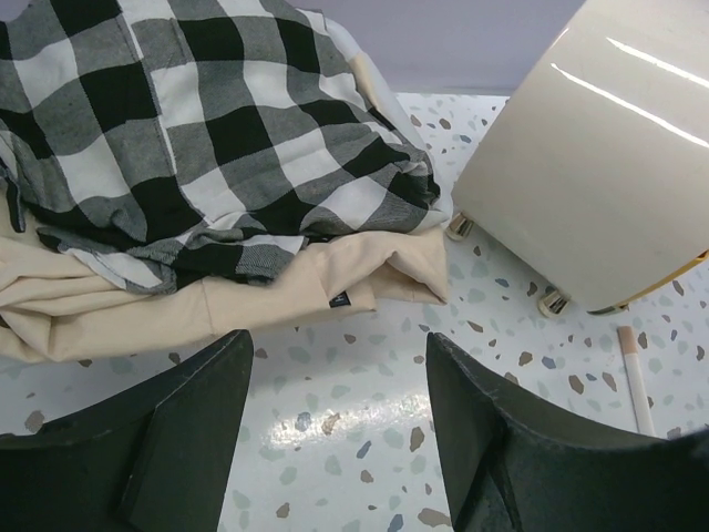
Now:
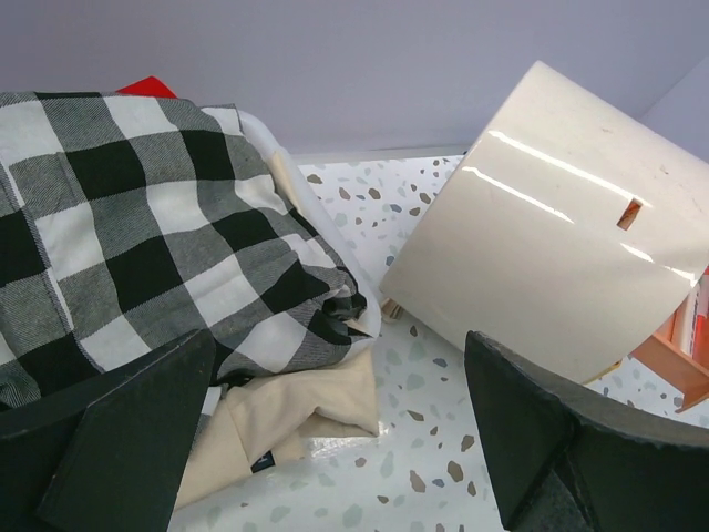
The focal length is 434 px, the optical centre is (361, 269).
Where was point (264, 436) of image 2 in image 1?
[342, 276]
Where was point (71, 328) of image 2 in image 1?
[174, 172]
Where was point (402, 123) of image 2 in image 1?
[477, 58]
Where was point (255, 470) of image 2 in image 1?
[332, 305]
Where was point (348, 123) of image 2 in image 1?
[423, 53]
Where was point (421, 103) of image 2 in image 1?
[499, 36]
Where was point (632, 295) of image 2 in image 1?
out of view
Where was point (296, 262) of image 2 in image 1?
[378, 138]
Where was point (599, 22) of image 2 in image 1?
out of view
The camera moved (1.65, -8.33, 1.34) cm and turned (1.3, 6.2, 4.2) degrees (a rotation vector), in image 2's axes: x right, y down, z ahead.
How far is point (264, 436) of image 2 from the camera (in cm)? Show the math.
Match in image 1: (342, 276)
Lens distortion: small
With the camera's turn undone = (342, 276) rotated by (-1.3, -6.2, -4.2) degrees = (295, 289)
Disparity in y = 289 - 436 = -147 px
Pixels from centre = 289 - 269 = 20 px
Depth = (focal length * move down - pixels from centre * move ahead) / disparity = (434 * (-8.33) - 20 * 1.34) / (-147) = (-3615.22 - 26.8) / (-147) = -3642.02 / (-147) = 24.8 cm
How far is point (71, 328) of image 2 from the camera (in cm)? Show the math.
Match in image 1: (174, 172)
Lens distortion: small
With the camera's turn undone = (174, 172) rotated by (-1.3, -6.2, -4.2) degrees = (110, 194)
Disparity in y = 194 - 328 = -134 px
Pixels from centre = 194 - 269 = -75 px
Depth = (focal length * move down - pixels from centre * move ahead) / disparity = (434 * (-8.33) - (-75) * 1.34) / (-134) = (-3615.22 - (-100.5)) / (-134) = -3514.72 / (-134) = 26.2 cm
